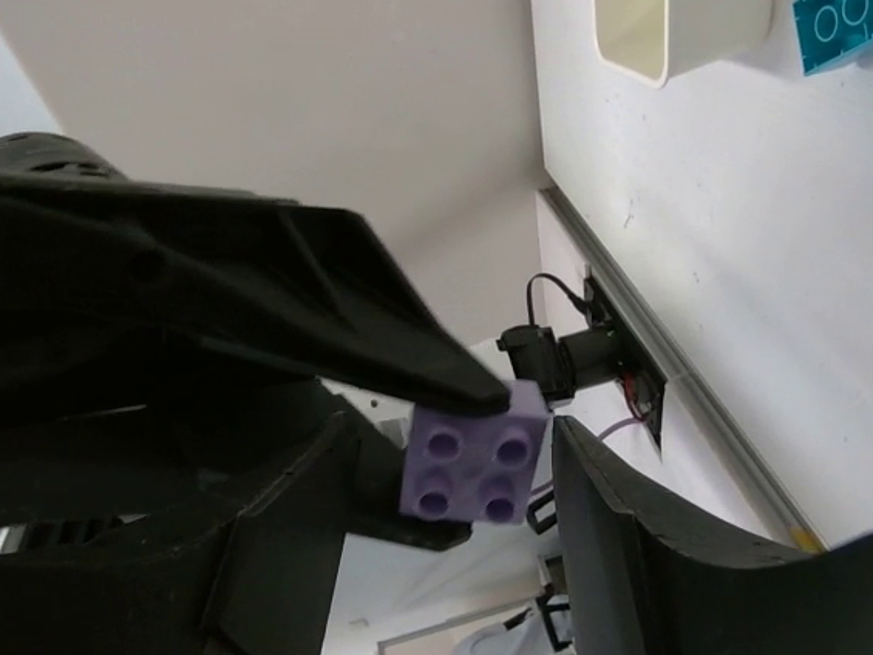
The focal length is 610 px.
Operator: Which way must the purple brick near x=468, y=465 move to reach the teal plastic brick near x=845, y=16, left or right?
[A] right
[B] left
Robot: A
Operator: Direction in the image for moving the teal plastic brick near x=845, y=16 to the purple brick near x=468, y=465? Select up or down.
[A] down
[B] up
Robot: A
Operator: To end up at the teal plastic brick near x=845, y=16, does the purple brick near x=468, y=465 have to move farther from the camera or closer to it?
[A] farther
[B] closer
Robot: A
